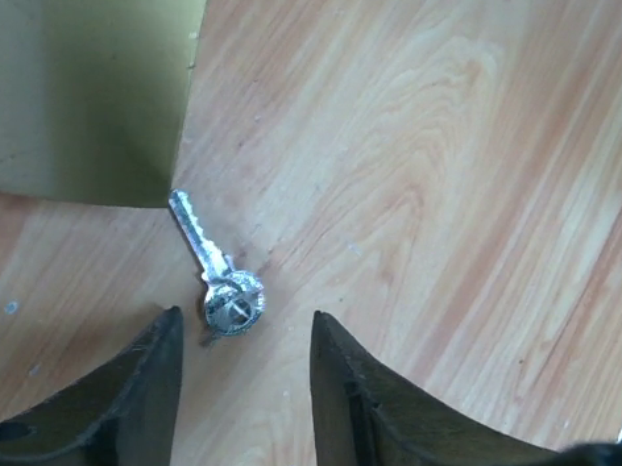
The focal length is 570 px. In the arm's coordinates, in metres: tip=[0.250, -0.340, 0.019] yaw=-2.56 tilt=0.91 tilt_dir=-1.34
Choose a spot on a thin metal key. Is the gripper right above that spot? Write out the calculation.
Thin metal key: at (231, 304)
Spot straight below the gripper: (229, 316)
Error right in the picture ≈ 0.001 m
Error up in the picture ≈ 0.003 m
Picture right, in the arm's axes = (cos(yaw), sin(yaw)) = (cos(-2.56), sin(-2.56)) = (-0.836, -0.549)
Picture up, in the arm's axes = (-sin(yaw), cos(yaw)) = (0.549, -0.836)
Move = error right × picture right + error up × picture up = 0.001 × (-0.836, -0.549) + 0.003 × (0.549, -0.836) = (0.001, -0.003) m
Target = tip + move = (0.250, -0.340) + (0.001, -0.003) = (0.251, -0.343) m
Length of the move = √(0.001² + (-0.003)²) = 0.003 m
Lined up (within 0.02 m)? 0.003 < 0.02, so yes
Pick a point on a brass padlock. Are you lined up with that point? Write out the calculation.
Brass padlock: at (5, 44)
Spot straight below the gripper: (229, 316)
Error right in the picture ≈ -0.058 m
Error up in the picture ≈ 0.062 m
Picture right, in the arm's axes = (cos(yaw), sin(yaw)) = (cos(-2.56), sin(-2.56)) = (-0.836, -0.549)
Picture up, in the arm's axes = (-sin(yaw), cos(yaw)) = (0.549, -0.836)
Move = error right × picture right + error up × picture up = -0.058 × (-0.836, -0.549) + 0.062 × (0.549, -0.836) = (0.083, -0.020) m
Target = tip + move = (0.250, -0.340) + (0.083, -0.020) = (0.333, -0.360) m
Length of the move = √(0.083² + (-0.020)²) = 0.085 m
Lined up (within 0.02 m)? 0.085 ≥ 0.02, so no
